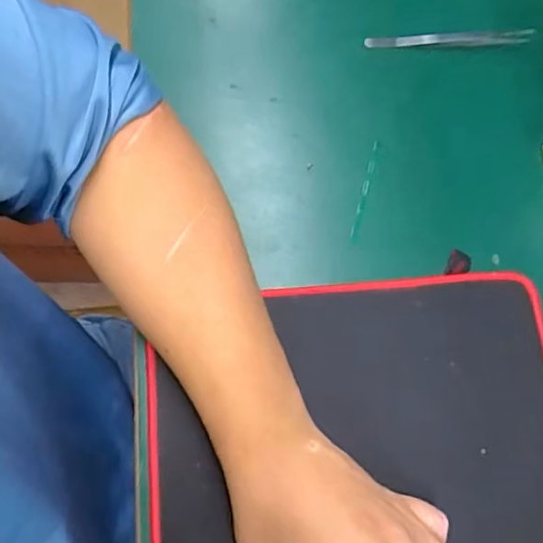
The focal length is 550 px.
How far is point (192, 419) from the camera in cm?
34.0

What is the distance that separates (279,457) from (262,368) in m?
0.049

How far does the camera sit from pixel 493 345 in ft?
1.192

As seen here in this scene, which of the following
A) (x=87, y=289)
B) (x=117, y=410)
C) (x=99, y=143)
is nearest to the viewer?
(x=99, y=143)

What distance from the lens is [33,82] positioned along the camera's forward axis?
0.875 feet

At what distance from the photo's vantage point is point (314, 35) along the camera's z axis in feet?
1.457

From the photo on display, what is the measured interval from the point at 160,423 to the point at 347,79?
11.39 inches

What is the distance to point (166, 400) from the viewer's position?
1.131ft

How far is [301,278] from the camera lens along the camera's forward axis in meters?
0.382

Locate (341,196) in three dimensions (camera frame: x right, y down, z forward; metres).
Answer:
(0.051, -0.054, 0.404)

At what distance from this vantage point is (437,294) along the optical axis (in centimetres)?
37.6

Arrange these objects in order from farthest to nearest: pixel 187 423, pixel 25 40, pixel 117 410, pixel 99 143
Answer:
pixel 117 410
pixel 187 423
pixel 99 143
pixel 25 40

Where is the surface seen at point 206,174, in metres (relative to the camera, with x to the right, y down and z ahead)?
(-0.039, -0.059, 0.331)

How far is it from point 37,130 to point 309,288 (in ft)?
0.643

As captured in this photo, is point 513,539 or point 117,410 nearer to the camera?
point 513,539

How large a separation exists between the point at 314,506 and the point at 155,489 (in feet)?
0.388

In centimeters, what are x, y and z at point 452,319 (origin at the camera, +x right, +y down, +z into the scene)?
(12.0, 3.2, 36.9)

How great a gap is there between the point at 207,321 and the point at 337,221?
13.7 centimetres

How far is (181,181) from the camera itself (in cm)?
32.1

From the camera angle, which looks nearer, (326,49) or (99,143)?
(99,143)

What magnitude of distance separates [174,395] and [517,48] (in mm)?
364

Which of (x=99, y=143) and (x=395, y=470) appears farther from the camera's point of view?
(x=395, y=470)

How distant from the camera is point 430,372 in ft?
1.207
